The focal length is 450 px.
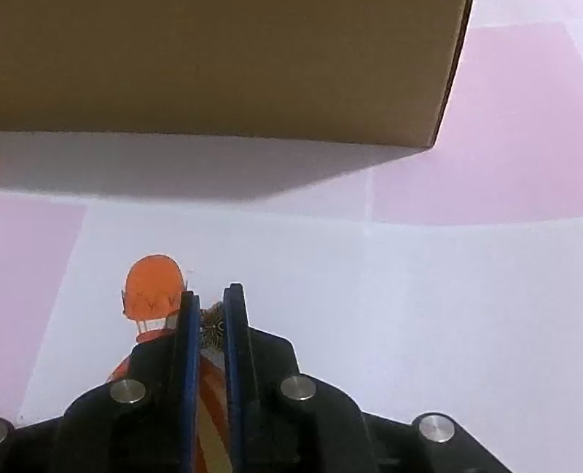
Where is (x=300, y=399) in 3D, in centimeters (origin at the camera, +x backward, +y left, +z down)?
(-7.8, -0.2, 3.0)

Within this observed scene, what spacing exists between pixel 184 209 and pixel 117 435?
0.092 m

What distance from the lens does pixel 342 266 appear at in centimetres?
13.6

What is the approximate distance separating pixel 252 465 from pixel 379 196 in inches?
3.91

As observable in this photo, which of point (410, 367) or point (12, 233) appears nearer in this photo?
point (410, 367)

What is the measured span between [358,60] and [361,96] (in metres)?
0.015

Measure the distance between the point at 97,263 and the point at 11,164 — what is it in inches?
2.77

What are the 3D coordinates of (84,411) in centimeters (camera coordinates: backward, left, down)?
(-6.8, 3.4, 3.1)

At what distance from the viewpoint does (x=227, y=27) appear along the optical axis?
11.2cm

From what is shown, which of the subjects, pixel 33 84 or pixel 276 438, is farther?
pixel 33 84

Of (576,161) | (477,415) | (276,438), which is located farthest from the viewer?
(576,161)

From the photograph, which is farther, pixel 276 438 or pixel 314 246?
pixel 314 246

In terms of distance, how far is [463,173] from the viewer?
14.6 centimetres

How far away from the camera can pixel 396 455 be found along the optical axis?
0.073 m

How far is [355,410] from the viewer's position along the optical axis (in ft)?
0.250

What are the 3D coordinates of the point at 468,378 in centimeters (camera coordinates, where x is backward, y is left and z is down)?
(-11.6, -5.1, 4.0)

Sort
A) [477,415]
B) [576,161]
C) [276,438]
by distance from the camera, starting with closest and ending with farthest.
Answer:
[276,438], [477,415], [576,161]

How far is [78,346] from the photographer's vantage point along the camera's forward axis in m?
0.128

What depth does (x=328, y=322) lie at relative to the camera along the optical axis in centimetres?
12.9

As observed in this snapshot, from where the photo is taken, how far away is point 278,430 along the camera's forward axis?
0.245 ft

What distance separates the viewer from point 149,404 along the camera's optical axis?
0.244ft

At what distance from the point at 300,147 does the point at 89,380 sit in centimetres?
10.5

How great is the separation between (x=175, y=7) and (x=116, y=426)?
0.102 metres
